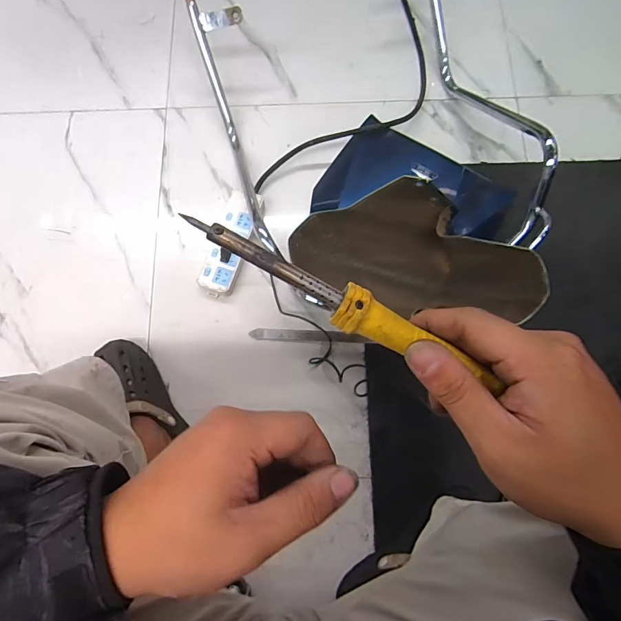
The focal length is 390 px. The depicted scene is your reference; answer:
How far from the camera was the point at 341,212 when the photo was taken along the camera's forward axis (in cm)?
66.9

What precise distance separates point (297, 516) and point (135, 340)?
0.659 m

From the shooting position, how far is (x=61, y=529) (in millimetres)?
185

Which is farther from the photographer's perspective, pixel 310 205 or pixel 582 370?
pixel 310 205

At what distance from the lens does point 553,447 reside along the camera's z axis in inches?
7.30

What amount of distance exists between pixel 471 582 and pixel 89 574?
0.312m

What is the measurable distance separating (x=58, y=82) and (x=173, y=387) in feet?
2.523

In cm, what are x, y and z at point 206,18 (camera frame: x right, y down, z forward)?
(-20.6, -57.7, 75.4)

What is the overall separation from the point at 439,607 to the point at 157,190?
835mm

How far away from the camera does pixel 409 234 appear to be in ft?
2.264

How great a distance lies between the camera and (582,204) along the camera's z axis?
0.828m

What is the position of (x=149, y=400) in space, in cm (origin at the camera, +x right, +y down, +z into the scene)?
(-28.4, 15.6, 67.2)

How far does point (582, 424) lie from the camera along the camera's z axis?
18.4cm

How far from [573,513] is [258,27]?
1.098 metres

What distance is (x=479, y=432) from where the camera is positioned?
20.3cm

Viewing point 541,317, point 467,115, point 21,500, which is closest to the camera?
point 21,500

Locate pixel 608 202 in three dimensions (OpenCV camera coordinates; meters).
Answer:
(0.558, -0.203, 0.768)

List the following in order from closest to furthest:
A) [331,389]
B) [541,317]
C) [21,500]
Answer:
[21,500] < [331,389] < [541,317]

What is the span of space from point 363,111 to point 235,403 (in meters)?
0.690

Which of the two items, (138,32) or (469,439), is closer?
(469,439)

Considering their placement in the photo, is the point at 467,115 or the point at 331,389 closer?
the point at 331,389

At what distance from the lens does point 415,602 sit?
374mm

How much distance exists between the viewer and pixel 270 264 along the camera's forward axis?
221mm
